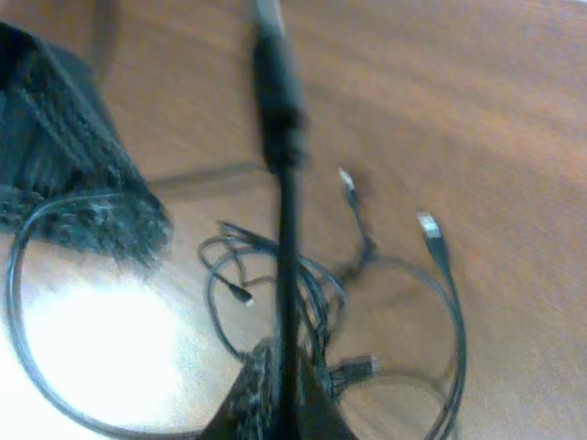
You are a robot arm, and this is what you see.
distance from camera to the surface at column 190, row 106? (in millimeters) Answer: around 467 mm
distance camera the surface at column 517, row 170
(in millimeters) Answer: around 326 mm
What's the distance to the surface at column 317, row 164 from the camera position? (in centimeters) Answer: around 39.1 cm
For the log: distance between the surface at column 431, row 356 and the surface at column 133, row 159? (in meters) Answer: around 0.394 m
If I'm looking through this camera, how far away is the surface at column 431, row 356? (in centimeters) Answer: around 32.2 cm
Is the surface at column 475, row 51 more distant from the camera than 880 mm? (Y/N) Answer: N
